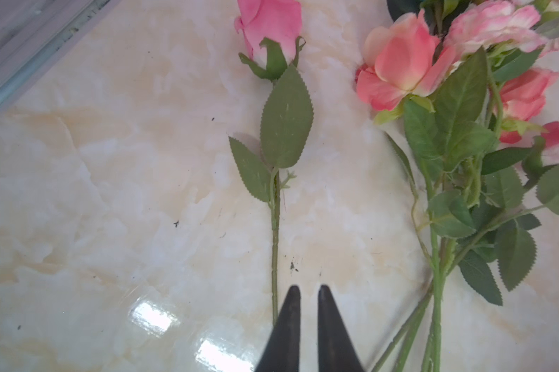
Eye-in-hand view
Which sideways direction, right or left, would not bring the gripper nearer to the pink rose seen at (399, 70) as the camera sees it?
left
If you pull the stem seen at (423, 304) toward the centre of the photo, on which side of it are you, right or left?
left
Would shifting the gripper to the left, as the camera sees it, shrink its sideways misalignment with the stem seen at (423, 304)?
no
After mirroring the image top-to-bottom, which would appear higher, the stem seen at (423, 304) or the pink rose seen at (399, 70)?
the stem
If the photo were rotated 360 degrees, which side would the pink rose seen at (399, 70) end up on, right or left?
right
